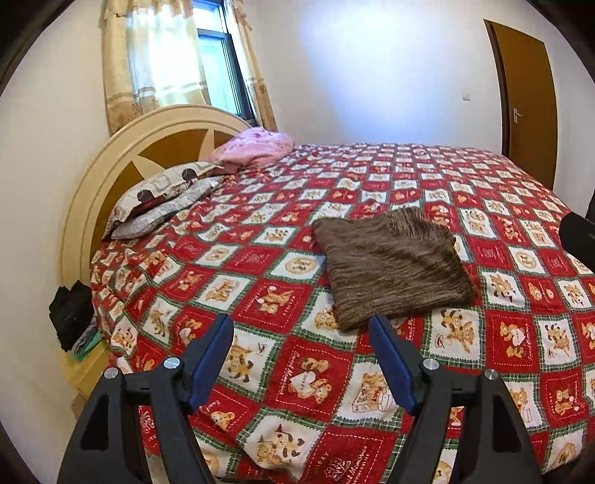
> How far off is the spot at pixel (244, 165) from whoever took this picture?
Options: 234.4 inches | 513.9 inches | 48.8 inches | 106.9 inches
48.8 inches
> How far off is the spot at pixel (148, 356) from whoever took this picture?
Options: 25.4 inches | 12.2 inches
12.2 inches
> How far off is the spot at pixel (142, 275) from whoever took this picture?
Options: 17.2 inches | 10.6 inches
17.2 inches
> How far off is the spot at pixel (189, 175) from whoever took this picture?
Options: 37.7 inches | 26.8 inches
37.7 inches
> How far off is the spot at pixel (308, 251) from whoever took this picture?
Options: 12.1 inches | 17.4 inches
17.4 inches
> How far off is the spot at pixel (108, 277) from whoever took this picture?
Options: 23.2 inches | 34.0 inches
23.2 inches
